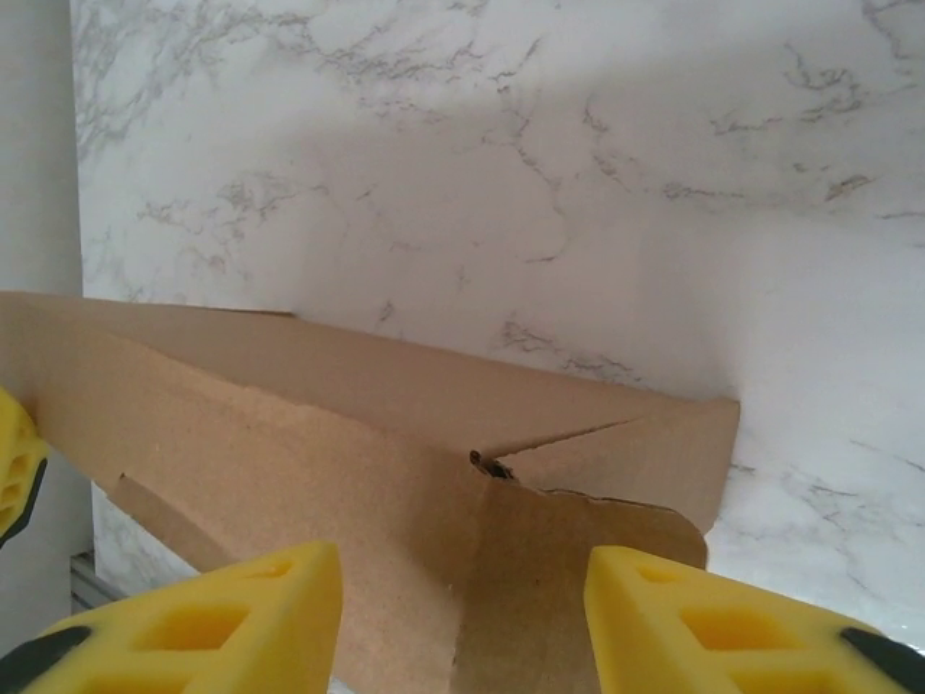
<question>If the hand keeps moving straight where it points, how far until the fingertips are level with the brown cardboard paper box at (252, 434)?</question>
<answer>About 0.041 m</answer>
<question>Tell me the sideways offset of the brown cardboard paper box at (252, 434) relative to the end effector.</question>
<answer>0.050 m left</answer>
